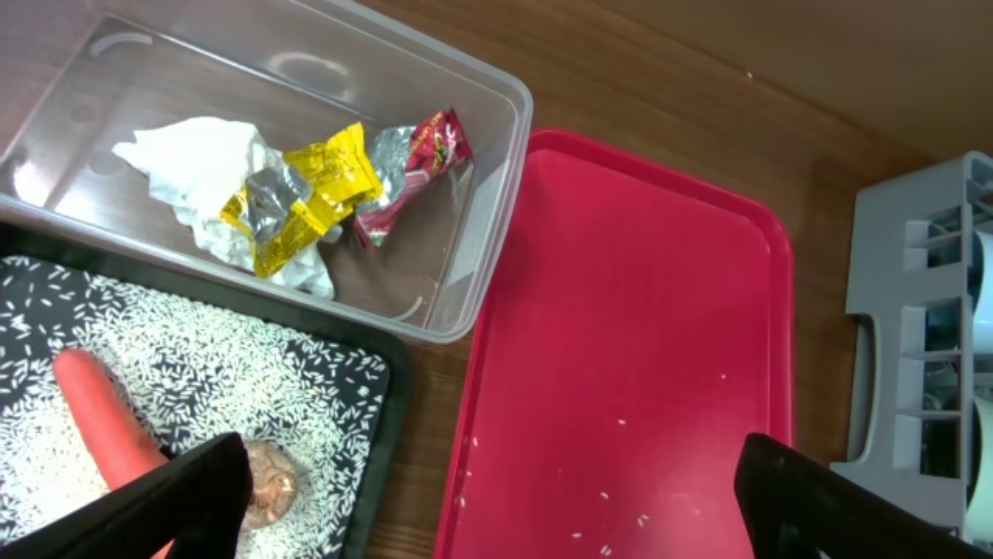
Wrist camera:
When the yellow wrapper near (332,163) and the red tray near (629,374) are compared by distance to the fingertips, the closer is the yellow wrapper.
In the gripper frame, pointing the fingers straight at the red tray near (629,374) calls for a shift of 11.0 cm to the right and 18.2 cm down.
